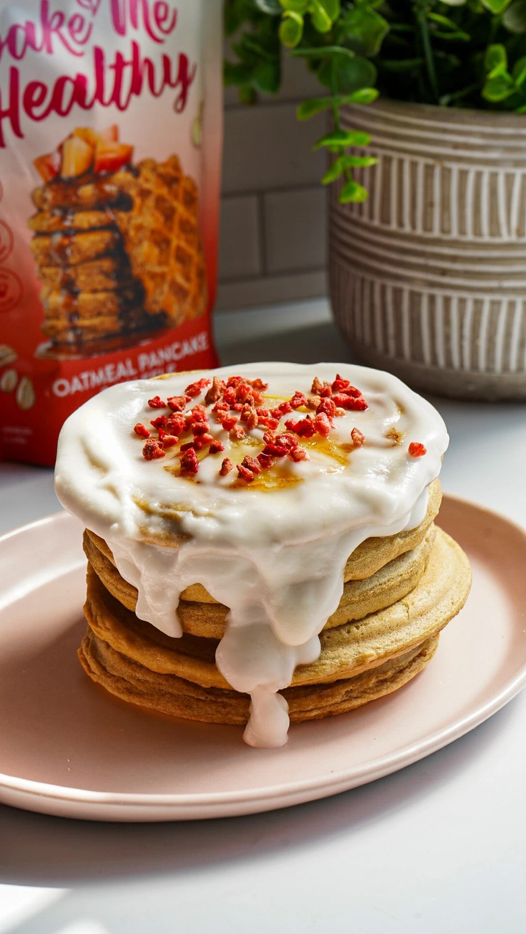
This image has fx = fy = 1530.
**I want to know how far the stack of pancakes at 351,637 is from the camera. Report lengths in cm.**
That's 43.0cm.

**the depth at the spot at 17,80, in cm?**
Around 53.0cm.

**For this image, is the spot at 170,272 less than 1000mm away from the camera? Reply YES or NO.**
YES.

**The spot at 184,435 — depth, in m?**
It's 0.453m away.

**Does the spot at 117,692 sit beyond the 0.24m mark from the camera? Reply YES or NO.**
YES.

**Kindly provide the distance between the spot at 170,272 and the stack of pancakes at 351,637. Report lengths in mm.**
They're about 218mm apart.

